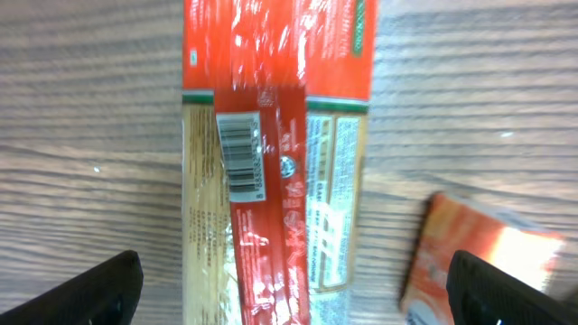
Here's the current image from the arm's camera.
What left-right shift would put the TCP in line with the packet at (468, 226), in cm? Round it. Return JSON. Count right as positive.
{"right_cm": 8}
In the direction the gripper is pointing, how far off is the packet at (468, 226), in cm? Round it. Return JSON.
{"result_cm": 3}
